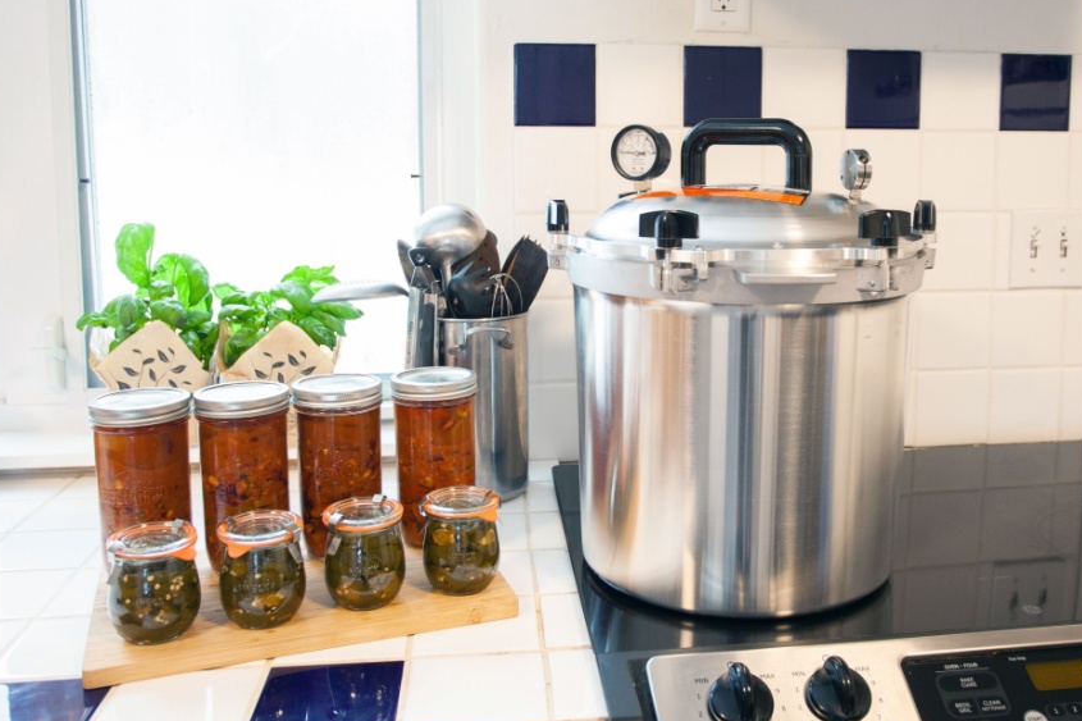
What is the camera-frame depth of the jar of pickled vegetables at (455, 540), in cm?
85.4
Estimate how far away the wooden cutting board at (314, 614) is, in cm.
79.8
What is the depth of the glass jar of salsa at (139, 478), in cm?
85.8
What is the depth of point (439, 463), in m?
0.95
